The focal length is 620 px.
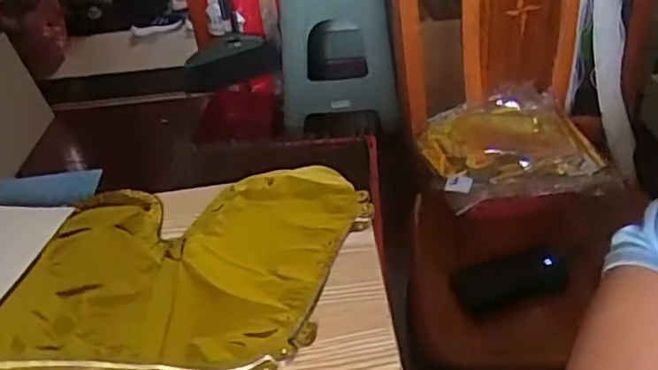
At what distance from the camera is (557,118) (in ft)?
3.455

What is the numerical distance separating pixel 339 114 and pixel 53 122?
122.5 centimetres

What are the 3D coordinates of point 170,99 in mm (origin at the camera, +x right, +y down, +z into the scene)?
(-635, -341, 2473)

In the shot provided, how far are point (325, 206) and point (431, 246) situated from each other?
64.3cm

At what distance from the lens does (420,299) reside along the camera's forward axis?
1.143 metres

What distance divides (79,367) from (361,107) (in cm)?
174.1

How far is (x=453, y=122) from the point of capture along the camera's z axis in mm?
1070

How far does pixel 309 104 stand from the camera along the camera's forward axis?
1.997 metres

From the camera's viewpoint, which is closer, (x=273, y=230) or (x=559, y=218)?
(x=273, y=230)

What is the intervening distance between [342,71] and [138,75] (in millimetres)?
930

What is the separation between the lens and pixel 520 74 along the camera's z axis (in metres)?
1.113

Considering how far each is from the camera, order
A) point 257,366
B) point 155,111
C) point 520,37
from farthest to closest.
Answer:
point 155,111
point 520,37
point 257,366

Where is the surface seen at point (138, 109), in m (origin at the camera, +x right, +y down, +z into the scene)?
(-0.766, -0.304, 2.486)

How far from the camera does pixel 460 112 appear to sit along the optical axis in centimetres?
109.1

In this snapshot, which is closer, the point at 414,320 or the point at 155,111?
the point at 414,320

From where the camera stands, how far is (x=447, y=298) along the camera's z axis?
3.750 feet

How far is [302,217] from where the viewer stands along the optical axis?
53.7 cm

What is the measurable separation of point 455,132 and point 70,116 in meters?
1.962

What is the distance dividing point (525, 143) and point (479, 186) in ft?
0.445

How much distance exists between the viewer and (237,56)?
2.084 m

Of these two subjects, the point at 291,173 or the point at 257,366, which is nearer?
the point at 257,366

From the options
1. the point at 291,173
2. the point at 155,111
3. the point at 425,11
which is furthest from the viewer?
the point at 155,111

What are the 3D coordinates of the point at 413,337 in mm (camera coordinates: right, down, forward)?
(152, 274, 1111)
